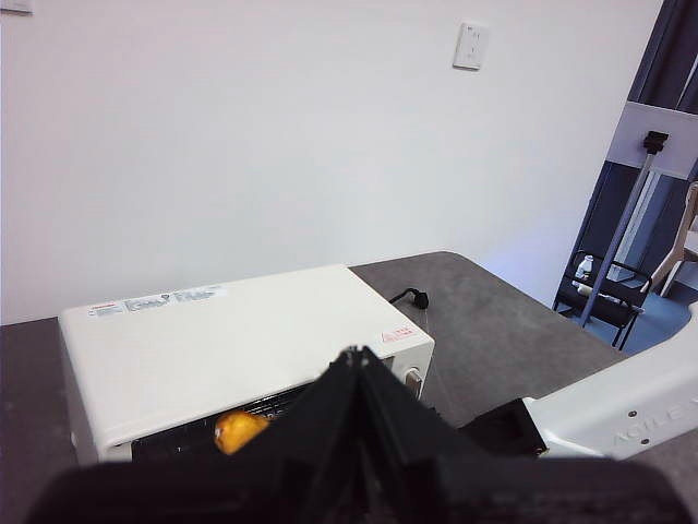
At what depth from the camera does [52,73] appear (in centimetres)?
67.4

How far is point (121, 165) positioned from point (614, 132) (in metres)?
1.41

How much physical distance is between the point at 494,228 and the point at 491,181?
0.526 feet

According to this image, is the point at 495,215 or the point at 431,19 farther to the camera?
the point at 495,215

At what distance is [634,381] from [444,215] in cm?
90.9

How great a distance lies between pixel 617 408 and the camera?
378 mm

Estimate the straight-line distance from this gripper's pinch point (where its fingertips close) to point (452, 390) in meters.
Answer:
0.73

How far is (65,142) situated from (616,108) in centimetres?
144.1

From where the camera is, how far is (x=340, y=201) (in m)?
1.05

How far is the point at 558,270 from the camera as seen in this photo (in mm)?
1739

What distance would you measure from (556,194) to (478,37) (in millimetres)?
636

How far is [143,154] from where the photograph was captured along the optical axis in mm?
789

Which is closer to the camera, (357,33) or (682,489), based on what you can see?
(682,489)

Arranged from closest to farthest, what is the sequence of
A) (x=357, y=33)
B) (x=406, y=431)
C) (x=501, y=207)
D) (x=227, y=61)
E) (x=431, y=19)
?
(x=406, y=431)
(x=227, y=61)
(x=357, y=33)
(x=431, y=19)
(x=501, y=207)

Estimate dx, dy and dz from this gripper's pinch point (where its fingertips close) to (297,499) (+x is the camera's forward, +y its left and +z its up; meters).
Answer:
(-0.060, 0.009, 0.000)

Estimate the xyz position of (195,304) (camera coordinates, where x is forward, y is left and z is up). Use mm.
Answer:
(556, 181, -46)

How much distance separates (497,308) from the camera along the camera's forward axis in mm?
1084

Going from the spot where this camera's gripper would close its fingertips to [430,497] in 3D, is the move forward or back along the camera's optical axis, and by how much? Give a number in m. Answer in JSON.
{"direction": "back", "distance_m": 0.068}

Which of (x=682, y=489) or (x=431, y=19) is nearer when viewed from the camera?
(x=682, y=489)

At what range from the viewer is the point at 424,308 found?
1.02m

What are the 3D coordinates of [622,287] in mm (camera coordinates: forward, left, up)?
(2098, -1114, -105)

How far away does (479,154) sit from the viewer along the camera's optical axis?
1228 mm

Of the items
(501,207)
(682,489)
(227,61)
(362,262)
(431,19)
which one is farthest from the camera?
(501,207)

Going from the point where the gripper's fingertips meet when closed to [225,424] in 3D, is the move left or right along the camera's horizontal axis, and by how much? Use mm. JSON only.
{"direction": "left", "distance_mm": 114}

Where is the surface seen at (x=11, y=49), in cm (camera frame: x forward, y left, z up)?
(63.6, 44.6, 27.5)

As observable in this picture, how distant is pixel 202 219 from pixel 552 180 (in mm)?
1036

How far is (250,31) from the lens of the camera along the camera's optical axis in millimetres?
794
